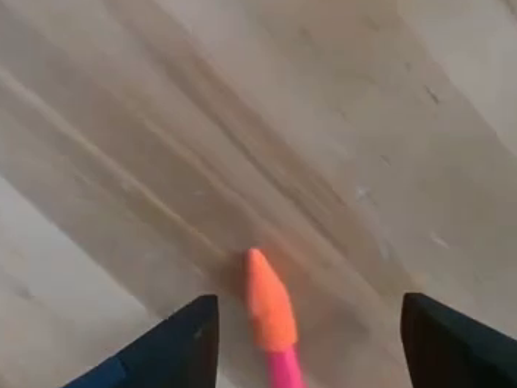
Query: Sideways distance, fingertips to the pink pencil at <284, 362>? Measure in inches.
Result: 0.3 inches to the left
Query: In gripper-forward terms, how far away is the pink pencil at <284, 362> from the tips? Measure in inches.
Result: 0.2 inches
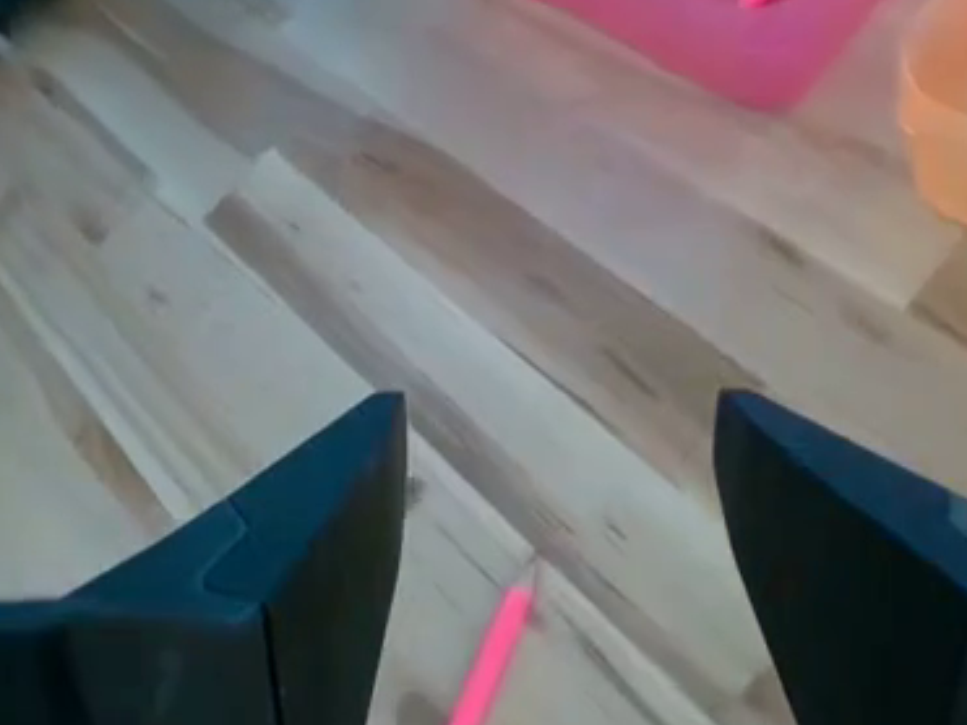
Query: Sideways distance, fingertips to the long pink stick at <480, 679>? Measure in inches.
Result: 0.5 inches to the left
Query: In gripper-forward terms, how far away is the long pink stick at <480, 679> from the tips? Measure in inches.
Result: 4.1 inches
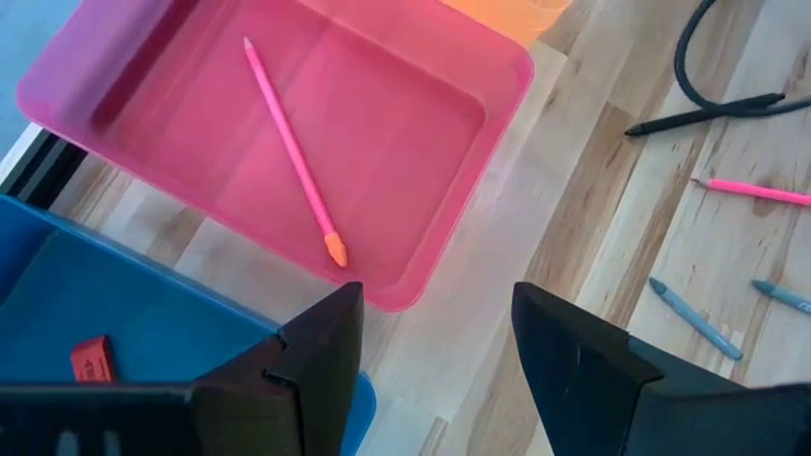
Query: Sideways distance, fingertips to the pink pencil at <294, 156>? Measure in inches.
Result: 3.7 inches to the left
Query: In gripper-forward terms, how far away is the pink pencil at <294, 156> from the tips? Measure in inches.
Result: 8.0 inches
